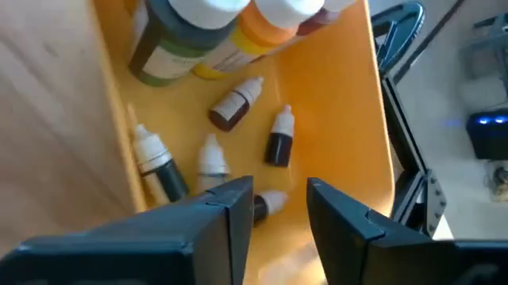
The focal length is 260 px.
For alignment with the bottle at (228,112), how should the TCP move sideways and vertically in the tool frame?
[A] 3.2 centimeters to the left, 1.4 centimeters up
[B] 3.2 centimeters to the right, 1.4 centimeters up
Answer:
A
Quick one: depth of the bottle at (228,112)?
[A] 10.7 centimeters
[B] 17.3 centimeters
[C] 28.0 centimeters
Answer:
B
